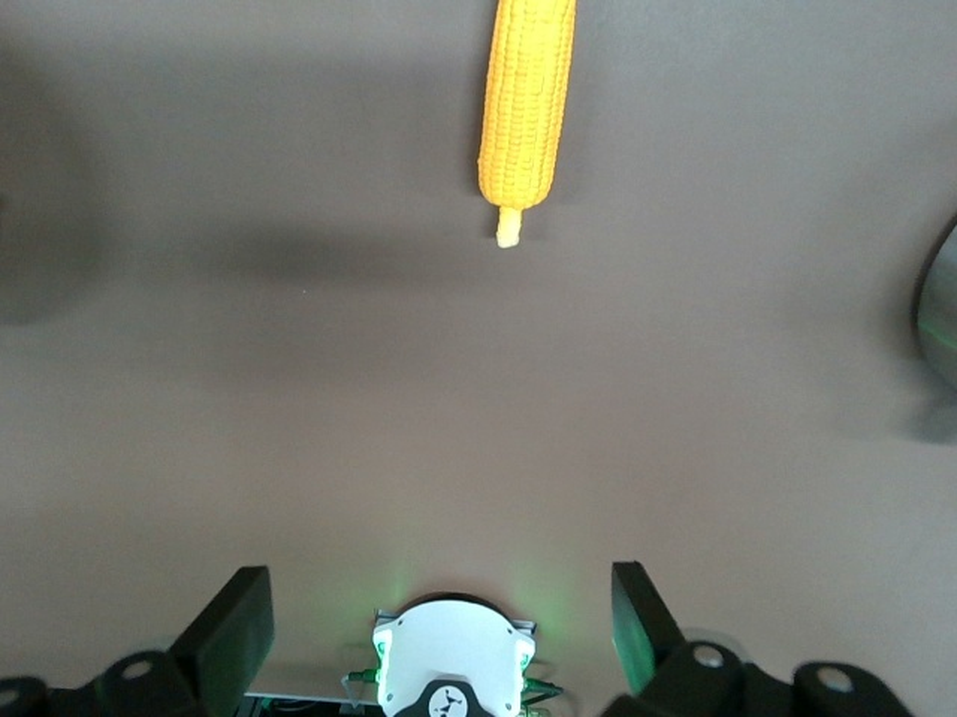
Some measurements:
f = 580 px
Prompt: You're looking through the wrist camera. How would you move to aim straight at the corn?
a: left: 38 millimetres, down: 198 millimetres
b: right: 38 millimetres, down: 198 millimetres
c: right: 38 millimetres, up: 198 millimetres
d: left: 38 millimetres, up: 198 millimetres
Response: c: right: 38 millimetres, up: 198 millimetres

